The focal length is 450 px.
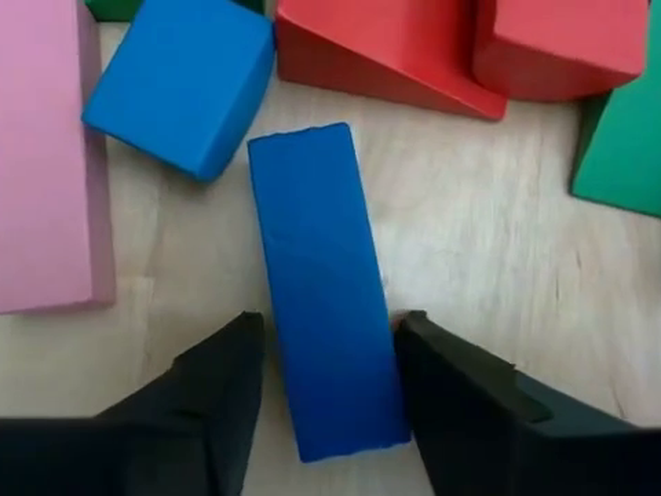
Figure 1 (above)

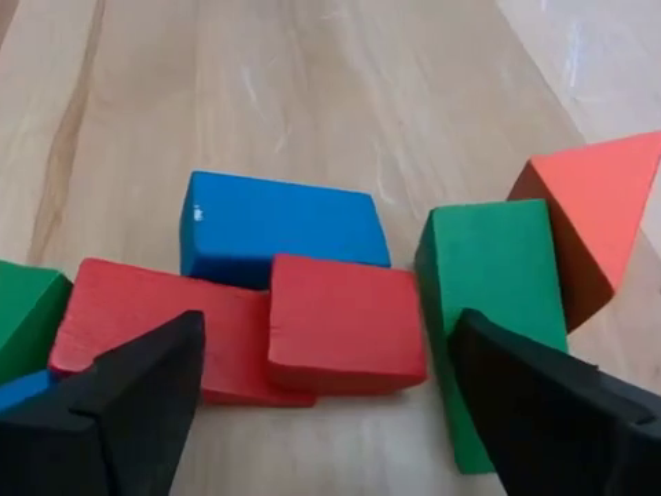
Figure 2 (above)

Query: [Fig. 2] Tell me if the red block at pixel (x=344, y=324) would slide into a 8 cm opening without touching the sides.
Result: yes
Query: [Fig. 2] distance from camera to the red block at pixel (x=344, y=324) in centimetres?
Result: about 10.5 cm
